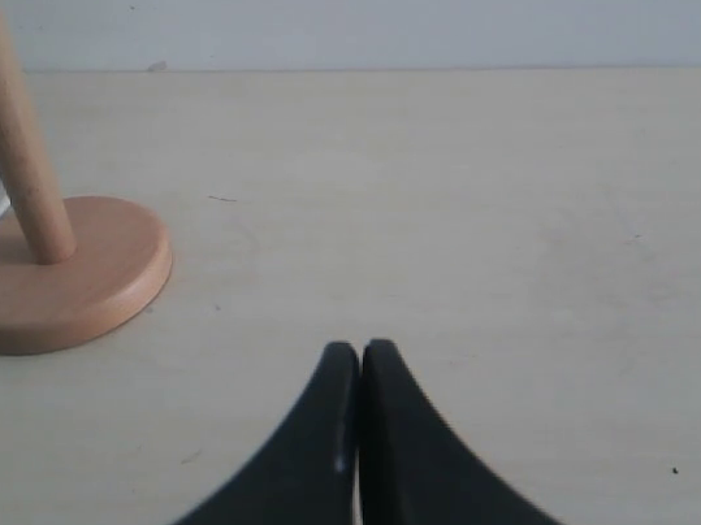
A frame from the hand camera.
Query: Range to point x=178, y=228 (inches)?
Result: Roughly 17.9 inches.
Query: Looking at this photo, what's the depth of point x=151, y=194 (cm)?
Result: Maybe 49.1 centimetres.
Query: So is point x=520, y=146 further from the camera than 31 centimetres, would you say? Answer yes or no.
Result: Yes
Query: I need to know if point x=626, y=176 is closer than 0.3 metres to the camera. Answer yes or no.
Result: No
